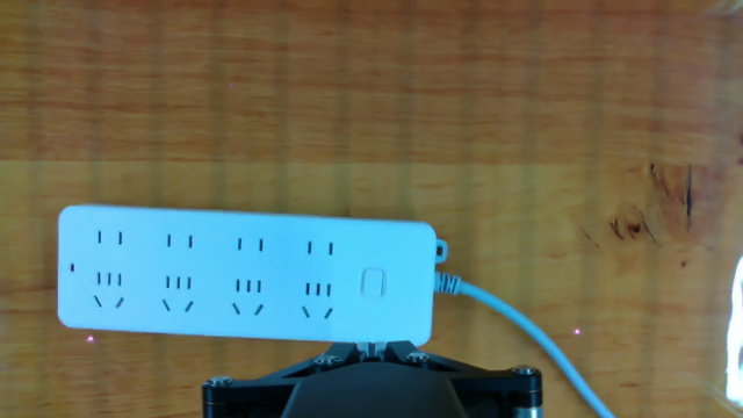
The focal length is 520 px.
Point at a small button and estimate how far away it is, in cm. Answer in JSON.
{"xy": [372, 285], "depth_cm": 30.9}
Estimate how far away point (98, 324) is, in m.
0.31
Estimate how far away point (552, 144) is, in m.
0.33
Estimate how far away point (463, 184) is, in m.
0.33
